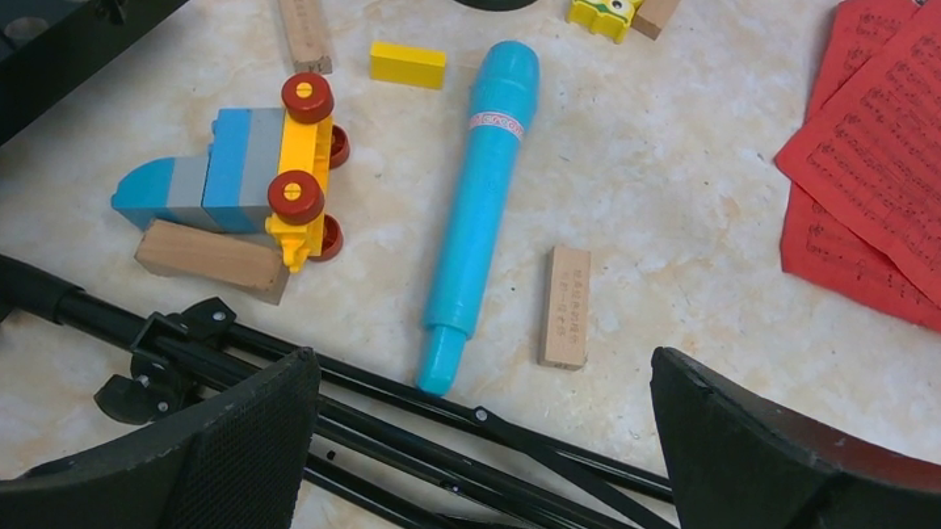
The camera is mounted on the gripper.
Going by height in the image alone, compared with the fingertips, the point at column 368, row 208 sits higher.
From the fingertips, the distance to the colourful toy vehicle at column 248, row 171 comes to 0.222 meters.
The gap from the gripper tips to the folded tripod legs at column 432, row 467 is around 0.133 meters.
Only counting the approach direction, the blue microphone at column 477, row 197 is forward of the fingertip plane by 0.178 meters.
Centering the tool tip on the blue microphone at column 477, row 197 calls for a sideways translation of 0.005 meters to the left.
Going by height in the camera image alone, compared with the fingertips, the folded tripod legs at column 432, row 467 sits lower.
